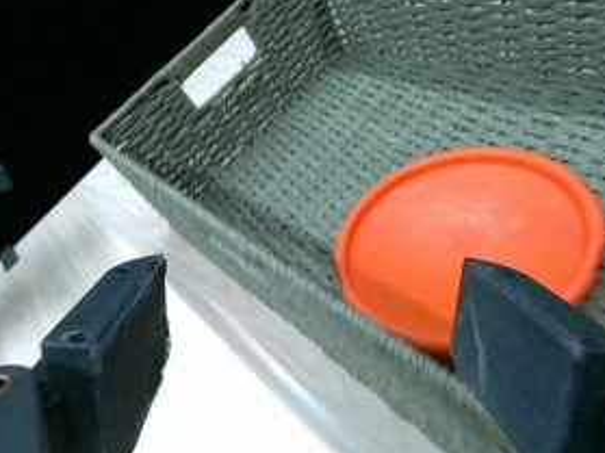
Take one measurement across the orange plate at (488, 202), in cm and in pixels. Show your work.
Actual span ≈ 14.5 cm
Opposite edges: (344, 292), (592, 194)
Span in the image = √((592 − 344)² + (292 − 194)²) = 267 px
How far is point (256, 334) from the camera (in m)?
0.34
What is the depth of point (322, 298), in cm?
18.0
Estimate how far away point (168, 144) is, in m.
0.42
